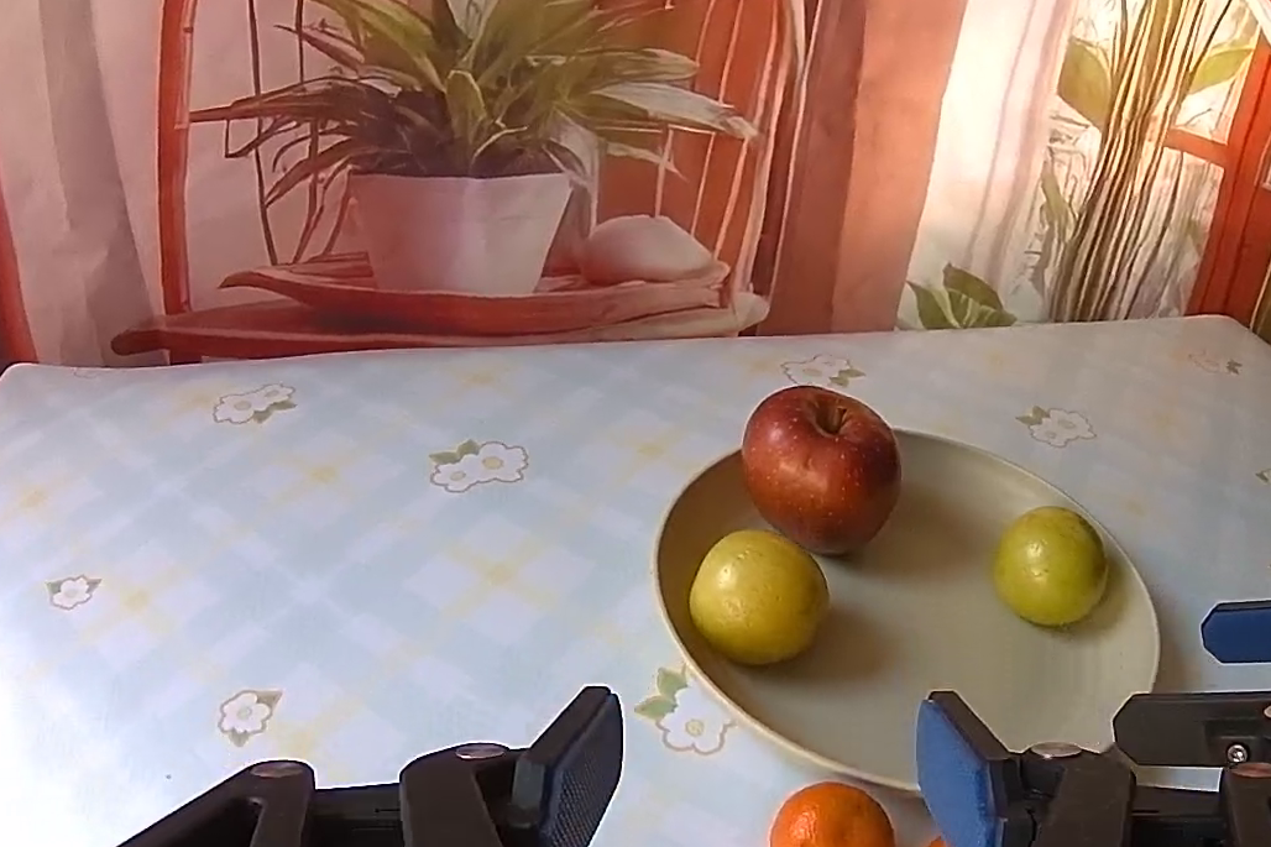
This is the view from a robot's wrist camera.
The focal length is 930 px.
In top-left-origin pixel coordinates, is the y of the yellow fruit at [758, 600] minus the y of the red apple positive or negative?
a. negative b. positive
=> b
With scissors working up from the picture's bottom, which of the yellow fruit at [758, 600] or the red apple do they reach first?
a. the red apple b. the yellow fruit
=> b
